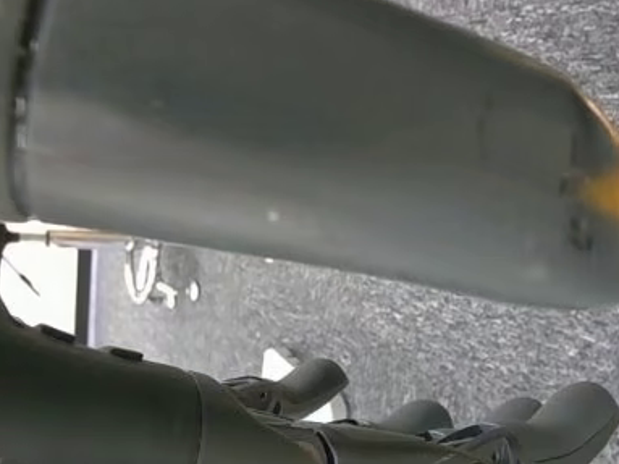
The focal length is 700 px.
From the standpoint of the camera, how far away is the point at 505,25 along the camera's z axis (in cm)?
70.6

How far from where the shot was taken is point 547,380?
669mm

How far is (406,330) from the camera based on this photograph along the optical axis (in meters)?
0.873

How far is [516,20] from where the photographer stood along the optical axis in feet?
2.273

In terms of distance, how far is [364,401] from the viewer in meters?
0.960

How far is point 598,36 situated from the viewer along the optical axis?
60.1cm

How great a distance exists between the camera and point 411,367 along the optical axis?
2.838 ft

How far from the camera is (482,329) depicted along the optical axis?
752 mm
